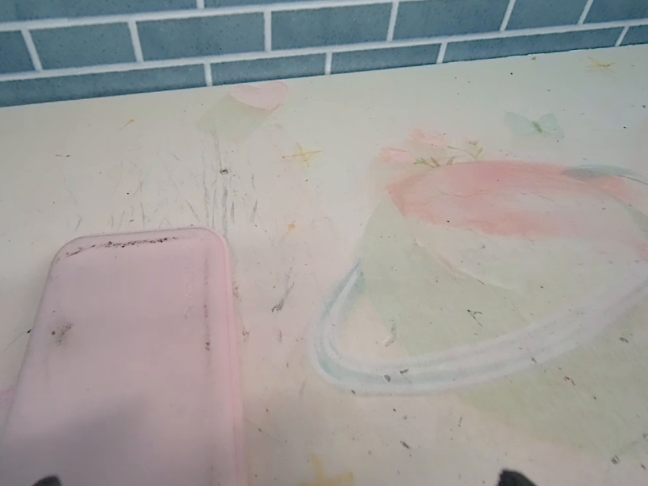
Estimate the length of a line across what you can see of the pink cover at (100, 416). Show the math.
Actual size ≈ 8.9 cm
Edges: (6, 422), (242, 409)
Size in pixels = sqrt((242 - 6)^2 + (422 - 409)^2) = 236 px
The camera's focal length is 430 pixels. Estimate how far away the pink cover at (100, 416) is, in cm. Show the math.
Depth = focal length * actual size / size in pixels = 430 * 8.9 / 236 = 16.2 cm
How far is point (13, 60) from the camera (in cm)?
39.4
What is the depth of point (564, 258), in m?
0.26
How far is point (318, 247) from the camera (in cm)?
26.7
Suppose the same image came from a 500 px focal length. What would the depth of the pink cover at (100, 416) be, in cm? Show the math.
Depth = focal length * actual size / size in pixels = 500 * 8.9 / 236 = 18.9 cm
